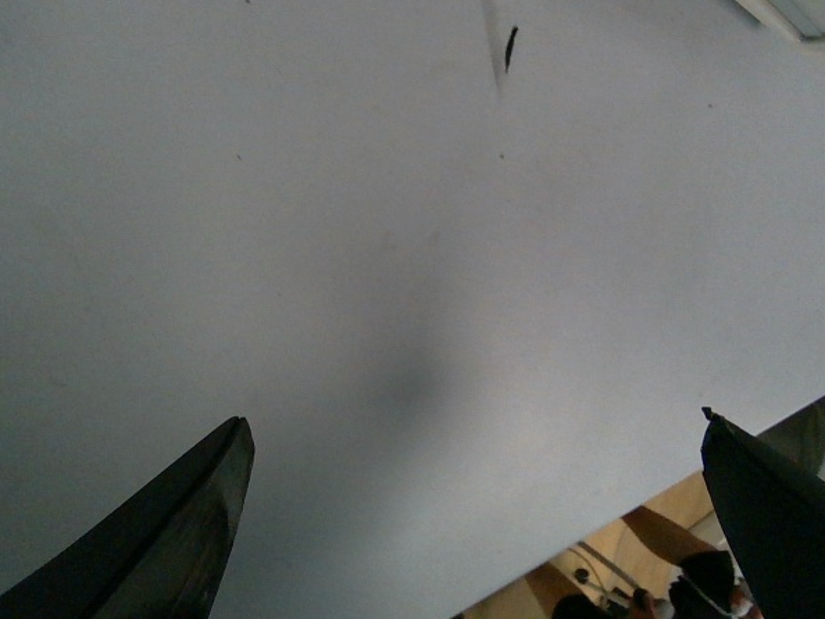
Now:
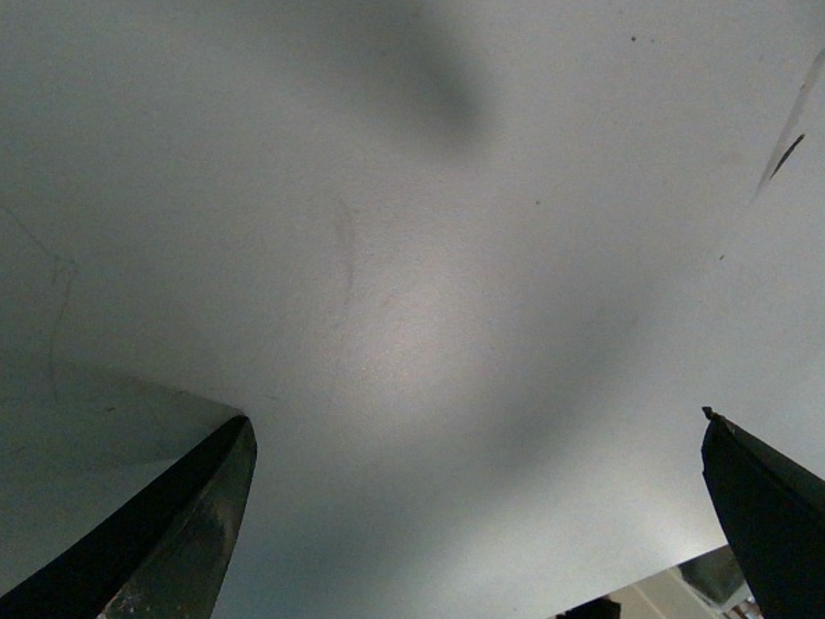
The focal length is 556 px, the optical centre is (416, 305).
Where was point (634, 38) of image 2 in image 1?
[247, 0]
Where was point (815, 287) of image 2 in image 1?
[651, 157]
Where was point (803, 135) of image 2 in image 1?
[516, 27]
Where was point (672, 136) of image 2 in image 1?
[356, 66]
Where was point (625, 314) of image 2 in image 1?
[419, 233]
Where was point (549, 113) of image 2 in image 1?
[199, 82]
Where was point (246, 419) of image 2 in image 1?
on the gripper
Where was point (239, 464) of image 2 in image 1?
on the gripper
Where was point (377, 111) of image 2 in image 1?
[17, 126]
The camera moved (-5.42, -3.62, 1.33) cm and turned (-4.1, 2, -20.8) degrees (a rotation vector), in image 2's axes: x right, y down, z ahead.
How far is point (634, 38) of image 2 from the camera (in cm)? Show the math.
In image 1: (247, 0)
Lens distortion: small
Without the rotation = (247, 0) rotated by (4.1, -2, 20.8) degrees = (351, -103)
Shift in x = 351 - 634 = -283 px
Pixels from centre = 351 - 416 = -65 px
Depth = (focal length · move right - pixels from centre · move ahead) / shift = (556 · (-5.42) - (-65) · 1.33) / (-283) = (-3013.52 - (-86.45)) / (-283) = -2927.07 / (-283) = 10.3 cm
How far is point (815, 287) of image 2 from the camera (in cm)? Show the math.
In image 1: (651, 157)
Lens distortion: small
Without the rotation = (651, 157) rotated by (4.1, -2, 20.8) degrees = (676, 208)
Shift in x = 676 - 815 = -139 px
Pixels from centre = 676 - 416 = 260 px
Depth = (focal length · move right - pixels from centre · move ahead) / shift = (556 · (-5.42) - 260 · 1.33) / (-139) = (-3013.52 - 345.8) / (-139) = -3359.32 / (-139) = 24.2 cm
